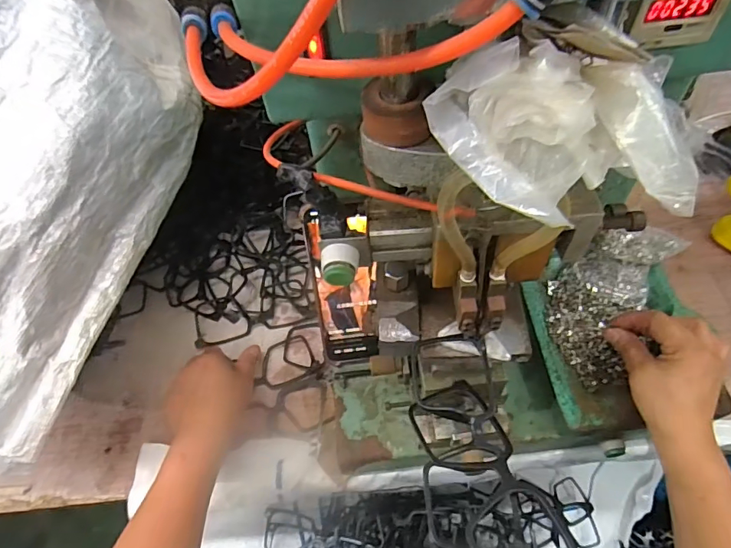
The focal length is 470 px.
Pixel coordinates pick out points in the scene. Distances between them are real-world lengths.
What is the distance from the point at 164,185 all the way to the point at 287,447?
0.918 feet

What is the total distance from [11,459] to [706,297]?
0.711 m

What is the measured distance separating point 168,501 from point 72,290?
0.606ft

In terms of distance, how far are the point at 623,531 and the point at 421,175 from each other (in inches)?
31.02

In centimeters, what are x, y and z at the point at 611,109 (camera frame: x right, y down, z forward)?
(8.6, -5.7, 16.1)

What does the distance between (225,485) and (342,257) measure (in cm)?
31.9

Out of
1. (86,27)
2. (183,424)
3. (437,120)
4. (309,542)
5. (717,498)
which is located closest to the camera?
(437,120)

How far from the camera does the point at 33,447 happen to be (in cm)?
37.6

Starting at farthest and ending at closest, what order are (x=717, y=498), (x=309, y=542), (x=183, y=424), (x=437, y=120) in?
(x=309, y=542)
(x=183, y=424)
(x=717, y=498)
(x=437, y=120)

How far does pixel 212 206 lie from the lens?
59.4 cm

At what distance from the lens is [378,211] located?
0.942 feet

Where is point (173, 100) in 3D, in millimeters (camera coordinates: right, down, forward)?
(-176, -160, 434)

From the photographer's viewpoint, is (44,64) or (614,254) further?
(614,254)

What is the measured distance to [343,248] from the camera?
280 millimetres

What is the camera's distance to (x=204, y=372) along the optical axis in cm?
44.7

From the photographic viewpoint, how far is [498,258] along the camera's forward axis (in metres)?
0.270

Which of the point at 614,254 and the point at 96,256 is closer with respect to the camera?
the point at 96,256

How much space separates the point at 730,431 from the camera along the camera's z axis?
45.7 cm

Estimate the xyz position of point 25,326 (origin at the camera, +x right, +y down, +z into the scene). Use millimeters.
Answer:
(-252, 39, 352)

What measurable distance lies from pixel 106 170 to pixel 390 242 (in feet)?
0.846

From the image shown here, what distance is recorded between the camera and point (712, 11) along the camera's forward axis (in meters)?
0.234

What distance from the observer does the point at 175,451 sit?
404 millimetres

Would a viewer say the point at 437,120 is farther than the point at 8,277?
No
